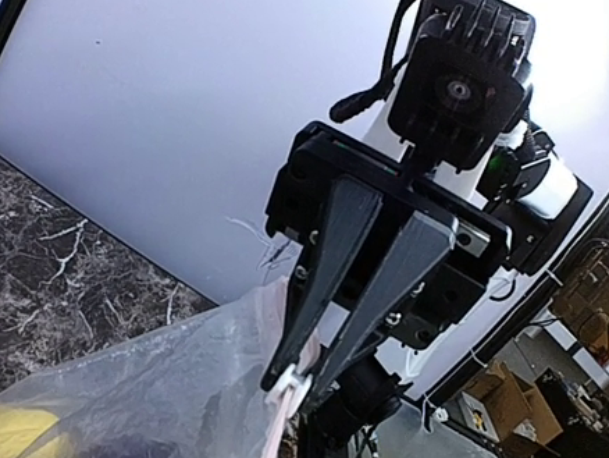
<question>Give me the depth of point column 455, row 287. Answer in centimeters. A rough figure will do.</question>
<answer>20 centimeters</answer>
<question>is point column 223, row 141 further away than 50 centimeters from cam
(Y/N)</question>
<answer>Y</answer>
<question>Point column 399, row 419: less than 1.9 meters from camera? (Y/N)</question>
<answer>Y</answer>
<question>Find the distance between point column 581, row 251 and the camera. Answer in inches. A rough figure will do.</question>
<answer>29 inches</answer>
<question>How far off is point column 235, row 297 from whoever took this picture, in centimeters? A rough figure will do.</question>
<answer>80 centimeters</answer>
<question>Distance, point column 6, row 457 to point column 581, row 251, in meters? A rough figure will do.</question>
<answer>0.85 meters</answer>
